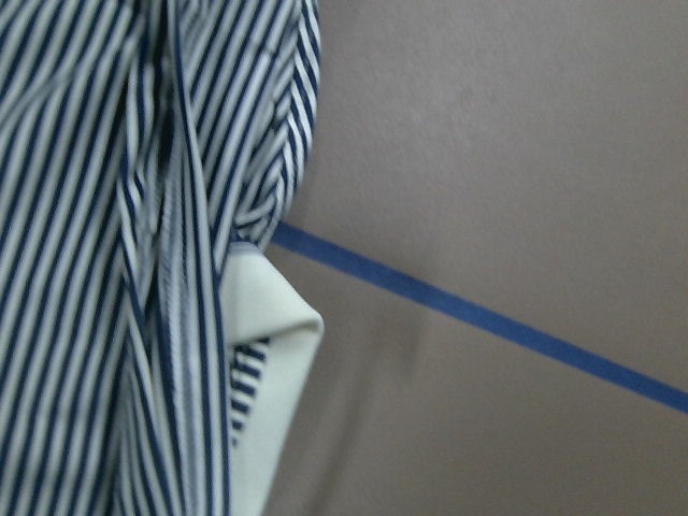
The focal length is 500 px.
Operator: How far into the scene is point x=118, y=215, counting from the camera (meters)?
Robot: It's roughly 0.182 m from the lens.
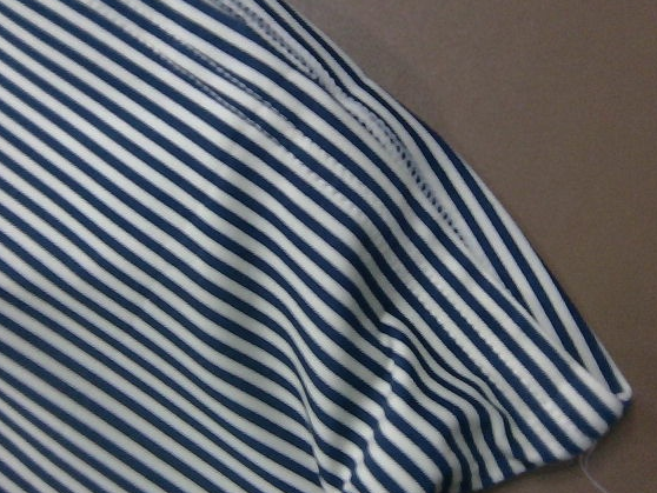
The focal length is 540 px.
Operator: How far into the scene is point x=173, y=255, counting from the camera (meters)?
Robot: It's roughly 0.157 m from the lens.
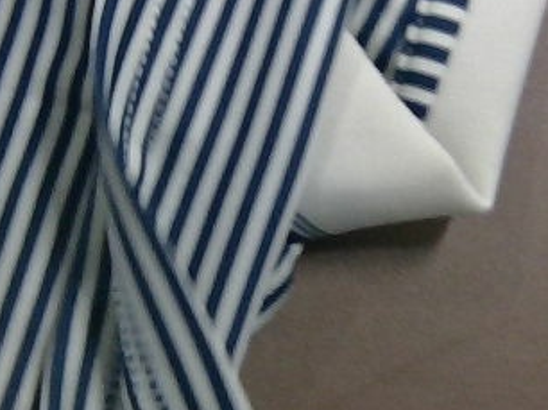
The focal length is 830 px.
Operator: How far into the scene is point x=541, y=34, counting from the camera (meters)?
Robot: It's roughly 0.199 m from the lens.
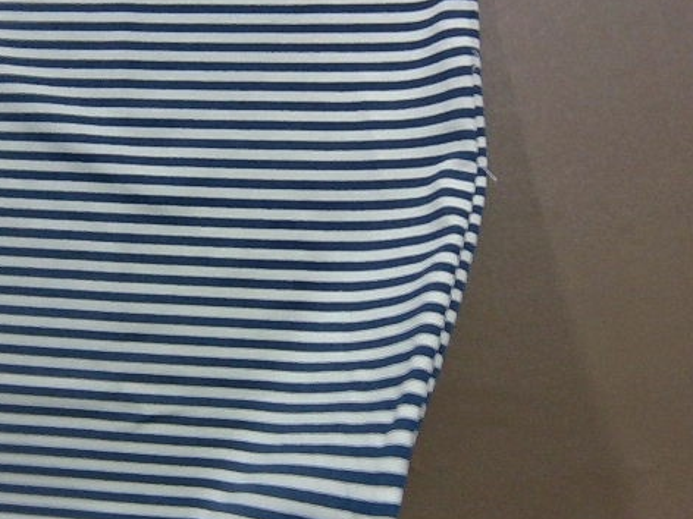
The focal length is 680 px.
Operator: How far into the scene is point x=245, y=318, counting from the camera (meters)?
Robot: It's roughly 0.202 m from the lens.
